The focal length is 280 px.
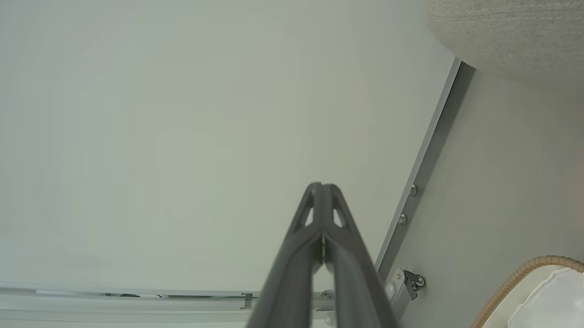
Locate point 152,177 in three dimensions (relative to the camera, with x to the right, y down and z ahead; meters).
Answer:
(-0.331, 0.034, 0.678)

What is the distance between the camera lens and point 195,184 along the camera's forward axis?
0.697 meters

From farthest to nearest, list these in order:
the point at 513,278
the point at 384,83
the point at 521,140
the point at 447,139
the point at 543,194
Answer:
1. the point at 447,139
2. the point at 384,83
3. the point at 521,140
4. the point at 543,194
5. the point at 513,278

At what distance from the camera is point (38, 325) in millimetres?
672

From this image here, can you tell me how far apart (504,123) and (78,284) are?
1165 millimetres

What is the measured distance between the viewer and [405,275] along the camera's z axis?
718 mm

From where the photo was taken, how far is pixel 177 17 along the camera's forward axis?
1.776ft

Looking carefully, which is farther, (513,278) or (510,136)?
(510,136)

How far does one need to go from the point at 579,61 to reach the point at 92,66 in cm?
71.4

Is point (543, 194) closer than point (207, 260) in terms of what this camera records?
Yes

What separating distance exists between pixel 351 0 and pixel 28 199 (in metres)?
0.855

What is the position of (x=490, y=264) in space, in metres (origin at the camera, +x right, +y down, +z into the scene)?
(0.409, 0.208, 0.526)

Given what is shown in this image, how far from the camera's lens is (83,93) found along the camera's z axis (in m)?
0.578

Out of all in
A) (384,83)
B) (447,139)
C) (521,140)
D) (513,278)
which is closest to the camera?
(513,278)

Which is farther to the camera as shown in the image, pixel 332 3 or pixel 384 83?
pixel 384 83

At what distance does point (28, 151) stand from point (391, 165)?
0.844 m

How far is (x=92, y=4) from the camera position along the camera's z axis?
0.518 m

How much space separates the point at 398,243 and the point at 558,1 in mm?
850

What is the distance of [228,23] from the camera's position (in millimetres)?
549

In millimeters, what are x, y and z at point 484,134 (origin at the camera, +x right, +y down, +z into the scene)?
(432, -66, 582)

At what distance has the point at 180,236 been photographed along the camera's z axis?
761 mm

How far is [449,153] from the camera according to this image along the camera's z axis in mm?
689

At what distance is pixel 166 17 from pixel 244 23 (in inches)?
5.75
